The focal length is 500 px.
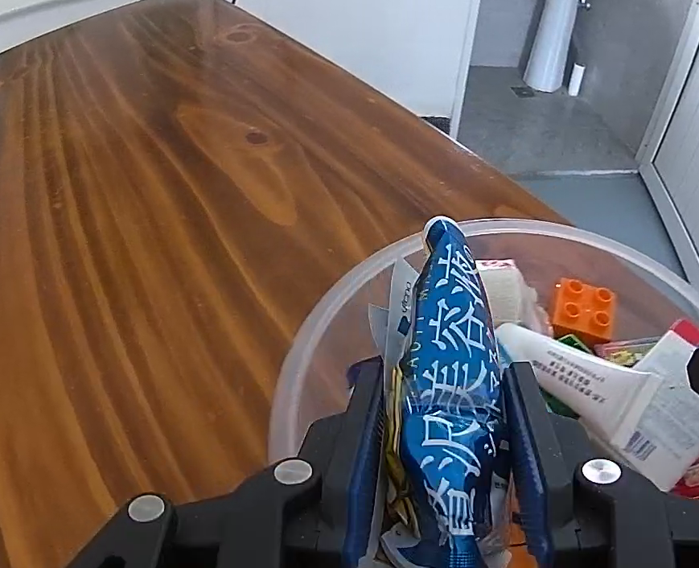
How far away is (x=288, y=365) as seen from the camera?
7.62 inches

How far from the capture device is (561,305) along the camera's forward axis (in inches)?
8.90

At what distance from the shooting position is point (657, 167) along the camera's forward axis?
1451mm

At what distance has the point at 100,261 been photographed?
274mm

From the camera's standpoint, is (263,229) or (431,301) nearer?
(431,301)

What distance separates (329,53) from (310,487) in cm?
127.2

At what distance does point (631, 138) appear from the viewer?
165.0 cm

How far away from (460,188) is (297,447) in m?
0.212

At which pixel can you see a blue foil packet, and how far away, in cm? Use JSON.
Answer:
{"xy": [449, 310], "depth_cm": 10.7}

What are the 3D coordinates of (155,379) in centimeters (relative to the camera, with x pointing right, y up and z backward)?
(-9.5, -4.6, -22.5)

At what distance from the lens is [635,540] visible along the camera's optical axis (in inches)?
2.25

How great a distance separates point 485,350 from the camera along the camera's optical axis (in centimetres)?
10.4

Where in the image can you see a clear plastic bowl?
[319,358]

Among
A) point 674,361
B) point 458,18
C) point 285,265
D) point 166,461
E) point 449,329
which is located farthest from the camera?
point 458,18

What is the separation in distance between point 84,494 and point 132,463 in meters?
0.029

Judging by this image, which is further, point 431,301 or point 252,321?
point 252,321

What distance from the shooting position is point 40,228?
294 millimetres

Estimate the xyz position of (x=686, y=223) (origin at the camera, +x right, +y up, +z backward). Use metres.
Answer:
(1.026, 0.178, -1.256)

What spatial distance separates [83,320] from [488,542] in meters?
0.238
